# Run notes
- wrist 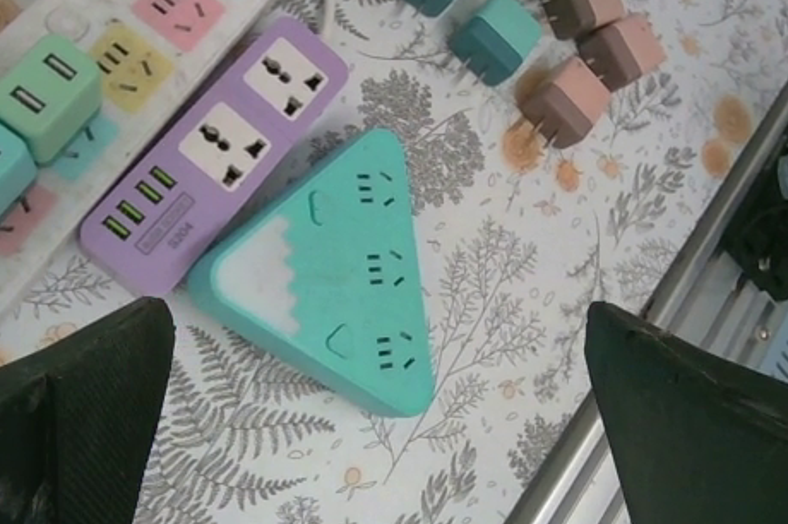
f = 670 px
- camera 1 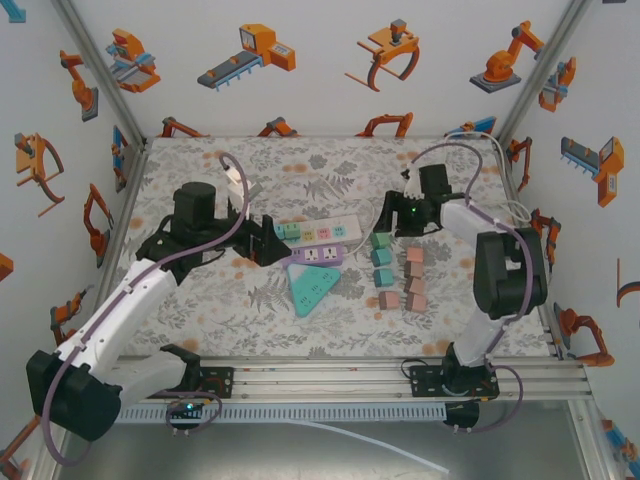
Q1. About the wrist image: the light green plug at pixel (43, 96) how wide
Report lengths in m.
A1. 0.040m

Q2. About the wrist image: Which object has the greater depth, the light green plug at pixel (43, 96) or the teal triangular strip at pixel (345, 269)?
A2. The teal triangular strip

